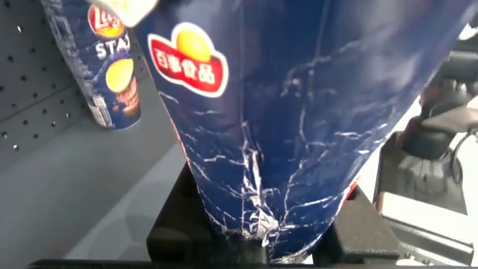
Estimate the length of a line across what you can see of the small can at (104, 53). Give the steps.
True size ≈ 7.7 cm
Edges: (70, 70), (130, 42)
Size in the image = √((130 - 70)² + (70 - 42)²) = 66 px
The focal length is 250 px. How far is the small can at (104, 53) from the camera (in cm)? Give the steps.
Distance from the camera = focal length × true size / size in the image = 250 × 7.7 / 66 = 29.2 cm
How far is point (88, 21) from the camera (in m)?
0.25
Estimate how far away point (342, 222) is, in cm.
7.1
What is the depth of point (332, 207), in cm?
6.1
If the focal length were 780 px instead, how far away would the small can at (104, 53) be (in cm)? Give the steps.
Distance from the camera = focal length × true size / size in the image = 780 × 7.7 / 66 = 91.0 cm
